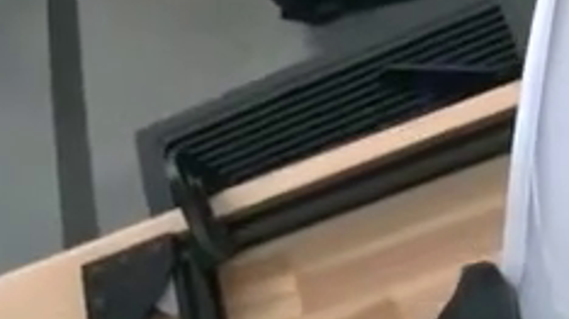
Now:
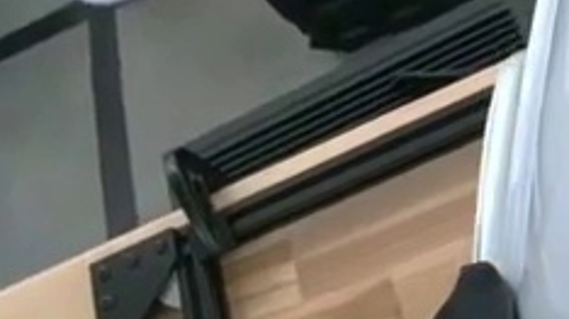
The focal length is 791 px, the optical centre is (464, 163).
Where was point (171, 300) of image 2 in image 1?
[167, 307]
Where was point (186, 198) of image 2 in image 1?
[184, 200]
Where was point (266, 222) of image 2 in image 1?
[267, 232]
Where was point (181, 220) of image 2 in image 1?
[179, 224]
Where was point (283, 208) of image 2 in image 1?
[285, 219]
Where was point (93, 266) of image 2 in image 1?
[85, 267]
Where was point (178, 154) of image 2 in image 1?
[177, 154]
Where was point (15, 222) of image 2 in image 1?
out of view
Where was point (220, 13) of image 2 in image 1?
out of view
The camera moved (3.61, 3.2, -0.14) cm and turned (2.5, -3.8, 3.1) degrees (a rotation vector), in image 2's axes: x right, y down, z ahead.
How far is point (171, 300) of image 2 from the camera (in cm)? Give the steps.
Same point in image 1: (167, 307)
Lens distortion: small
Corrected for the turn = (167, 307) rotated by (-2.5, 3.8, -3.1) degrees = (232, 354)
Disparity in x = 232 − 171 = 61 px
Pixels from centre = 232 − 464 = -232 px
Depth = (focal length × move right − pixels from centre × move ahead) / disparity = (791 × 3.61 − (-232) × (-0.14)) / 61 = (2855.51 − 32.48) / 61 = 2823.03 / 61 = 46.3 cm
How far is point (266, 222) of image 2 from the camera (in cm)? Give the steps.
Same point in image 1: (267, 232)
Lens distortion: small
Corrected for the turn = (267, 232) rotated by (-2.5, 3.8, -3.1) degrees = (326, 275)
Disparity in x = 326 − 266 = 60 px
Pixels from centre = 326 − 464 = -138 px
Depth = (focal length × move right − pixels from centre × move ahead) / disparity = (791 × 3.61 − (-138) × (-0.14)) / 60 = (2855.51 − 19.32) / 60 = 2836.19 / 60 = 47.3 cm
